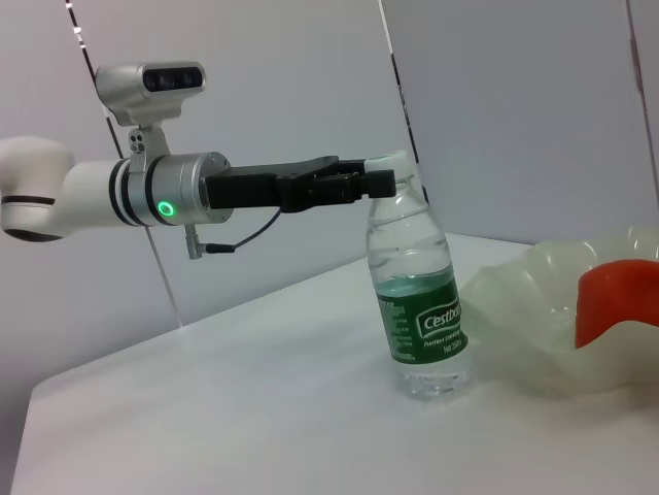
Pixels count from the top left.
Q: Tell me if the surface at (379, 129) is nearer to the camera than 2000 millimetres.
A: yes
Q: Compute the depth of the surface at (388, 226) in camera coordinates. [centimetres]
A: 43.9 centimetres
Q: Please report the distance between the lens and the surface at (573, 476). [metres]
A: 0.338 metres
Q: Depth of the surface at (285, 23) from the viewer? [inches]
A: 33.6 inches
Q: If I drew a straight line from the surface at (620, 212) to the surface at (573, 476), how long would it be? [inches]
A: 14.8 inches
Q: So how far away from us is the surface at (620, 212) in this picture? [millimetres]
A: 637 millimetres
